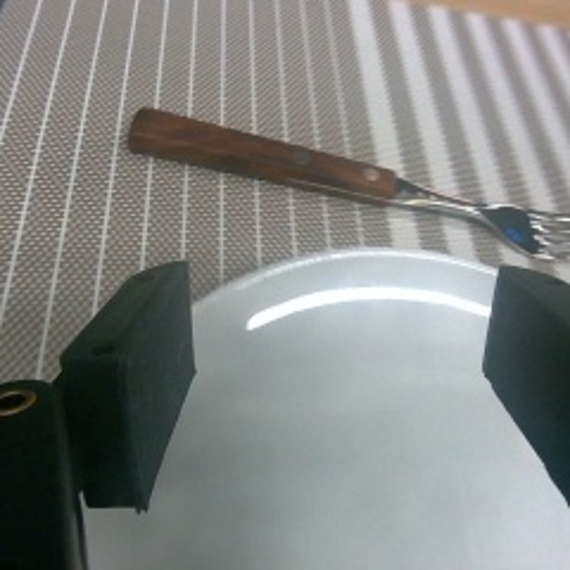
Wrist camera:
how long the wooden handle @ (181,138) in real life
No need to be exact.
10 cm
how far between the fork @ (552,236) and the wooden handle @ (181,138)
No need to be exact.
15 cm
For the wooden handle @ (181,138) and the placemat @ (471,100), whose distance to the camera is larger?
the placemat
